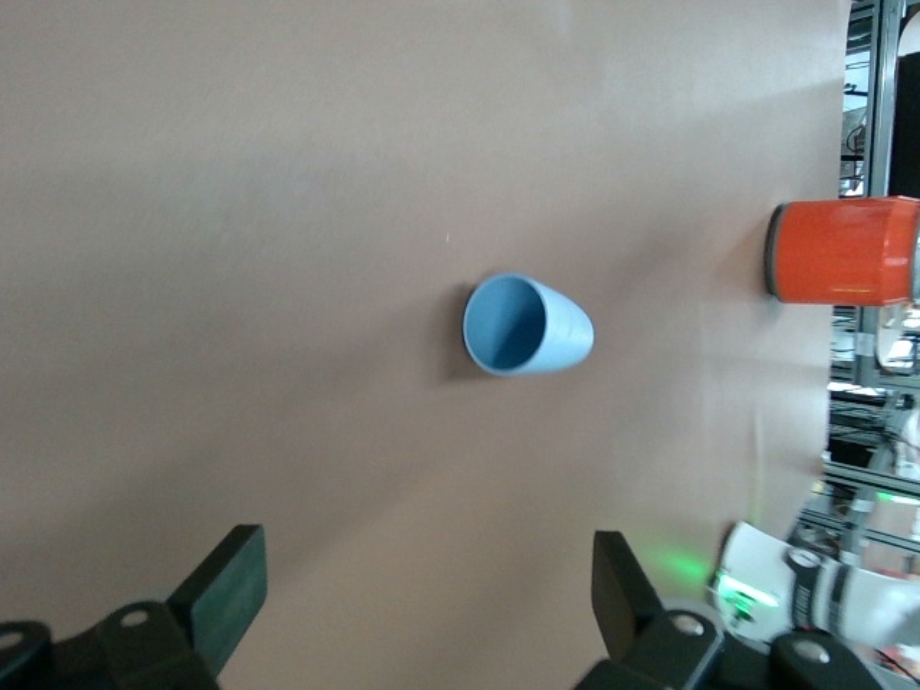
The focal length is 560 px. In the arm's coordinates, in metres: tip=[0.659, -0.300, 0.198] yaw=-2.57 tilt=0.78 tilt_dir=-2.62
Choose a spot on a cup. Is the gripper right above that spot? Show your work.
Cup: pixel (526, 325)
Where the gripper would land: (189, 437)
Gap right in the image ≈ 0.268 m
Gap up in the image ≈ 0.044 m
Image right, in the arm's axes = (cos(yaw), sin(yaw)) = (cos(-2.57), sin(-2.57)) = (-0.841, -0.541)
Image up, in the arm's axes = (-sin(yaw), cos(yaw)) = (0.541, -0.841)
Move = gap right · image right + gap up · image up = 0.268 · (-0.841, -0.541) + 0.044 · (0.541, -0.841) = (-0.202, -0.182) m
Goal = tip + move = (0.659, -0.300) + (-0.202, -0.182) = (0.457, -0.482) m
Distance to move = √((-0.202)² + (-0.182)²) = 0.272 m
Lined up (within 0.02 m)? 0.272 ≥ 0.02, so no
